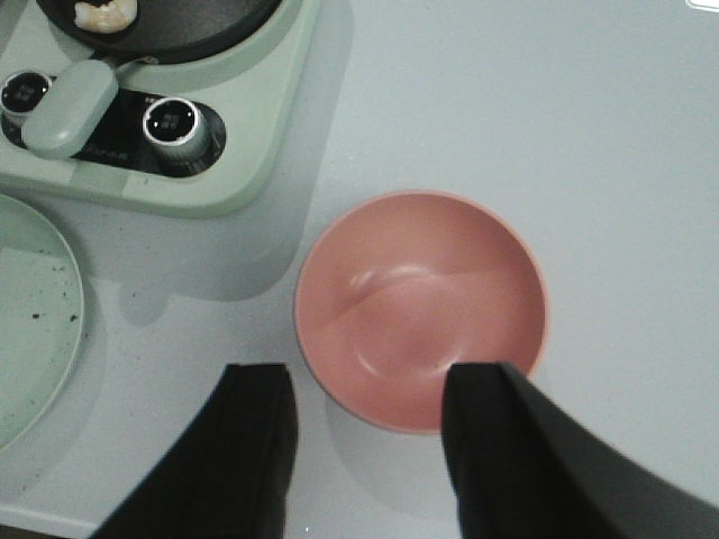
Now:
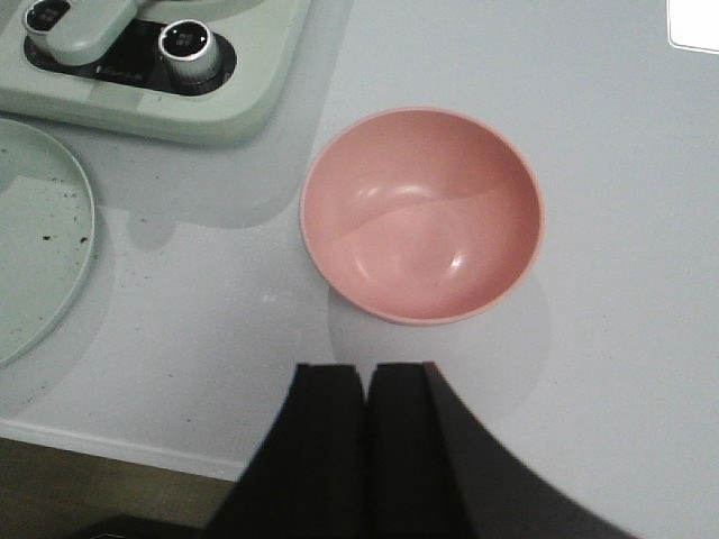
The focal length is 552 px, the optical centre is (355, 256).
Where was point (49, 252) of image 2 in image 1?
[39, 331]
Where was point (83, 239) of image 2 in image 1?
[73, 317]
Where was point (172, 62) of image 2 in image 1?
[157, 146]
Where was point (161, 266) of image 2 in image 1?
[153, 345]
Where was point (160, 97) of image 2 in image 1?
[146, 179]
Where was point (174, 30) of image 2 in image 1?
[159, 111]
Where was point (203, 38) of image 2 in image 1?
[190, 120]
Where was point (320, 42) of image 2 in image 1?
[317, 92]
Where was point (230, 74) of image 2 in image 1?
[221, 153]
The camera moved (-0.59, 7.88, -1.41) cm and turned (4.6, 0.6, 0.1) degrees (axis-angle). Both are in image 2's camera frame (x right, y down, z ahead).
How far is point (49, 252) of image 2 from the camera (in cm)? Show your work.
Same point in image 1: (39, 331)
Lens distortion: small
Corrected for the turn = (39, 331) rotated by (-4.6, -0.6, -0.1) degrees = (27, 378)
Parallax in y = 378 - 252 = 126 px
Pixels from centre = 378 - 256 = 122 px
Depth = (focal length * move down - pixels from centre * move ahead) / parallax = (552 * 7.88 - 122 * (-1.41)) / 126 = (4349.76 - (-172.02)) / 126 = 4521.78 / 126 = 35.9 cm
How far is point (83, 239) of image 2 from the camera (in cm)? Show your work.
Same point in image 1: (73, 317)
Lens distortion: small
Corrected for the turn = (73, 317) rotated by (-4.6, -0.6, -0.1) degrees = (62, 363)
Parallax in y = 363 - 239 = 124 px
Pixels from centre = 363 - 256 = 107 px
Depth = (focal length * move down - pixels from centre * move ahead) / parallax = (552 * 7.88 - 107 * (-1.41)) / 124 = (4349.76 - (-150.87)) / 124 = 4500.63 / 124 = 36.3 cm
